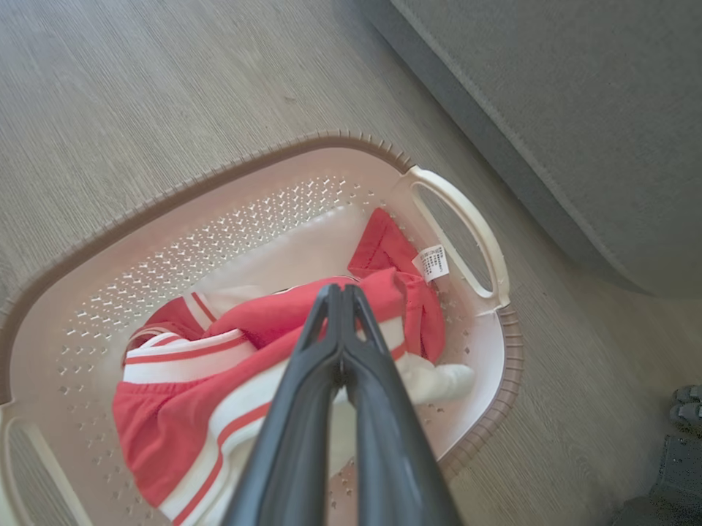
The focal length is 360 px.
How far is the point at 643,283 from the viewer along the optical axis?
1.004 feet

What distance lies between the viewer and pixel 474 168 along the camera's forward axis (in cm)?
43.7

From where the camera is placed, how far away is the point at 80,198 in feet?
1.173

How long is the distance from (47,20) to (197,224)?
37.2 centimetres

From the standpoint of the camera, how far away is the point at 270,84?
1.359 feet

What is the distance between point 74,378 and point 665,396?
24.07 inches

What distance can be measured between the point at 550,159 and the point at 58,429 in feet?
1.306

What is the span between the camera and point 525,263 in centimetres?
42.8

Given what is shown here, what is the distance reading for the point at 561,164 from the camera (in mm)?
291

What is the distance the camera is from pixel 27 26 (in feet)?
1.242

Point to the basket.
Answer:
(178, 193)

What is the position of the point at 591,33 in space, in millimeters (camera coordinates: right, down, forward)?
(151, -145, 215)

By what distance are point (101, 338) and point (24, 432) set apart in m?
0.076

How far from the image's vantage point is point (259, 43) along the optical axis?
42.1cm

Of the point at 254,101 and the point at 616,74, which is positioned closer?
the point at 616,74

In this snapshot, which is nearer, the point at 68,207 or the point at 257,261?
the point at 257,261

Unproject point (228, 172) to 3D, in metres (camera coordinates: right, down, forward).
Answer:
(-0.078, -0.058, 0.226)

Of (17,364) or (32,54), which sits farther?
(32,54)
